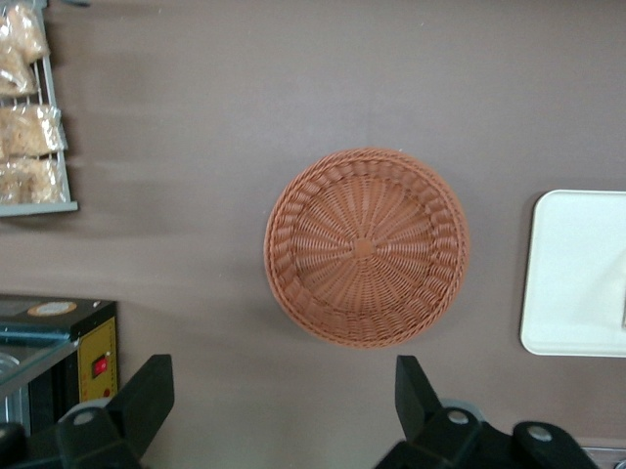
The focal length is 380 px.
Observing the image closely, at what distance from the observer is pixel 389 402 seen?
635 millimetres

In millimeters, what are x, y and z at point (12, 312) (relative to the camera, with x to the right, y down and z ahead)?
(-437, 104, 543)

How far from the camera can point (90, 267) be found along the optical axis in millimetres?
613

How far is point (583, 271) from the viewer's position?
59.3 cm

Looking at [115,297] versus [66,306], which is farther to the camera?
[115,297]

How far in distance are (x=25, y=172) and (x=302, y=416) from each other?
57.1 cm

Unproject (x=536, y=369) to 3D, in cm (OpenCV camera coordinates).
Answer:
(36.3, 21.5, 62.0)

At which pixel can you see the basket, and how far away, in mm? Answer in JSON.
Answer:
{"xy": [366, 246], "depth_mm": 583}

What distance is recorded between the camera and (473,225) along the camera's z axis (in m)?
0.59

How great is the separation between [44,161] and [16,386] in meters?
0.31

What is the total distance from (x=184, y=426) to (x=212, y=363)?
0.13 meters

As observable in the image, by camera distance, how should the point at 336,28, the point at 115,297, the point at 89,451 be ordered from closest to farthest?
the point at 89,451
the point at 336,28
the point at 115,297

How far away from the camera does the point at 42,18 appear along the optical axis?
55.4cm

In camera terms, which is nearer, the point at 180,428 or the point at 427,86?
the point at 427,86

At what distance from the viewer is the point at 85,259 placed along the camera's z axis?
61.1 centimetres

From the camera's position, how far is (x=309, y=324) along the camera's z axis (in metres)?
0.56

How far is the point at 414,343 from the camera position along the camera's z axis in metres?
0.62

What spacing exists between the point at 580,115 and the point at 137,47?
0.67m
